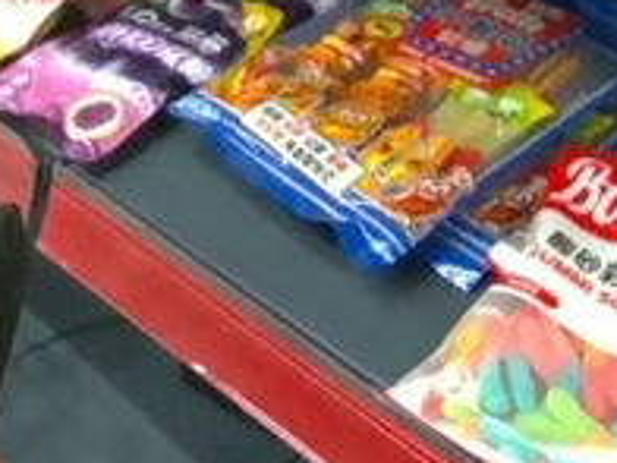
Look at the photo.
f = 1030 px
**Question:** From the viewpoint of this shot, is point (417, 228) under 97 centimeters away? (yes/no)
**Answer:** yes

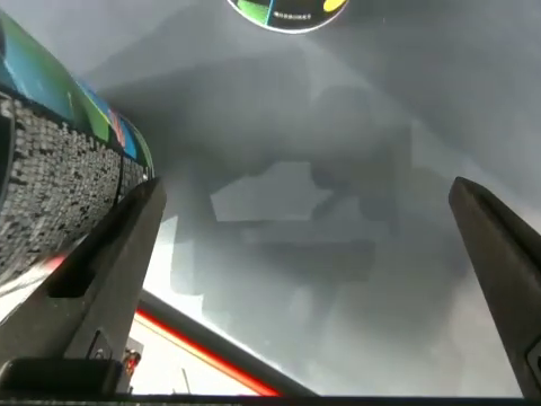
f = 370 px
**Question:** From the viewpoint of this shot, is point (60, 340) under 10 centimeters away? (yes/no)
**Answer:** yes

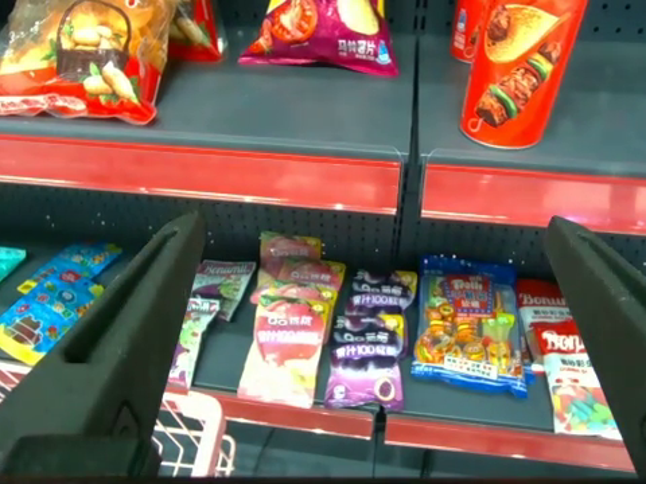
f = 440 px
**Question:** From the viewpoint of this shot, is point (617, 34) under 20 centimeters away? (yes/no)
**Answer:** no

